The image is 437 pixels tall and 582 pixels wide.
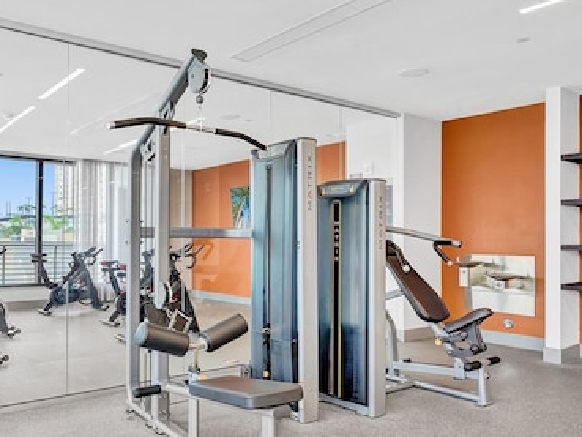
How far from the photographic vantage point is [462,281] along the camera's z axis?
253 inches

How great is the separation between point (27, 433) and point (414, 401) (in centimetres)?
276

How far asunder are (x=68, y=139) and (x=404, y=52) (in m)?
2.90

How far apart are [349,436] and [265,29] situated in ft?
9.56

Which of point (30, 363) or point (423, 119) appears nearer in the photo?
point (30, 363)

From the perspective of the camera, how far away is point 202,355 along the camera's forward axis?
198 inches

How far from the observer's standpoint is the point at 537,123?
6.05 metres

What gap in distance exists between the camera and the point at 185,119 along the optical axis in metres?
5.98

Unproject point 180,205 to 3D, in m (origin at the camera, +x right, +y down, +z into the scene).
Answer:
(-1.08, -0.12, 4.87)

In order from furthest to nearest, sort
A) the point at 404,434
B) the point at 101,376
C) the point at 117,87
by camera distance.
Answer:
the point at 117,87 → the point at 101,376 → the point at 404,434

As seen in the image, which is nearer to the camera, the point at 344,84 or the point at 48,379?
the point at 48,379

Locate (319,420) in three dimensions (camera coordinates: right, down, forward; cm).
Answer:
(19, 138, 343)

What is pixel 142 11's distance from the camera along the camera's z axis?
349 centimetres

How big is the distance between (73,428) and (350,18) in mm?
3374

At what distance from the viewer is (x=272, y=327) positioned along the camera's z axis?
347cm

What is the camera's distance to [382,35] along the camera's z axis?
406cm

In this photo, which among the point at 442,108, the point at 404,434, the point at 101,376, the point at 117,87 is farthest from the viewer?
the point at 442,108

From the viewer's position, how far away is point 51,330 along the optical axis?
150 inches

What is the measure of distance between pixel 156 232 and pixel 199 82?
88 cm

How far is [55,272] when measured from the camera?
3914mm

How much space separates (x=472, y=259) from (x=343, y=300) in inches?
126

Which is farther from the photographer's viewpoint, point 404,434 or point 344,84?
point 344,84

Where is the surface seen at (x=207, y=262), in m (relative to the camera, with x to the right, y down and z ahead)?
(-0.97, 0.51, 5.73)
